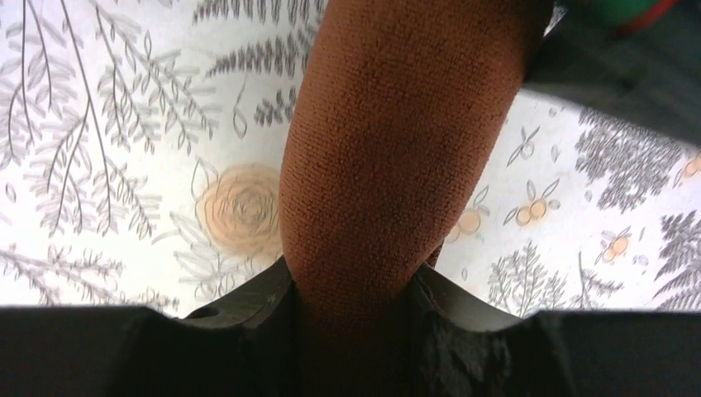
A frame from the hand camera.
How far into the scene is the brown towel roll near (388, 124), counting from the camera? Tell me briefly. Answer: Maybe 8.5 cm.
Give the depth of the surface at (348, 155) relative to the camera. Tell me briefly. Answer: Around 8.8 cm.
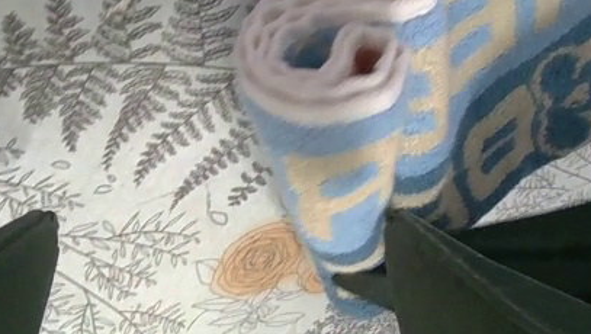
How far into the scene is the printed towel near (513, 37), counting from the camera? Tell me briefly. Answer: Maybe 20.1 cm.
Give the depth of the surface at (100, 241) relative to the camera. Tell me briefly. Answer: Around 19.1 cm.
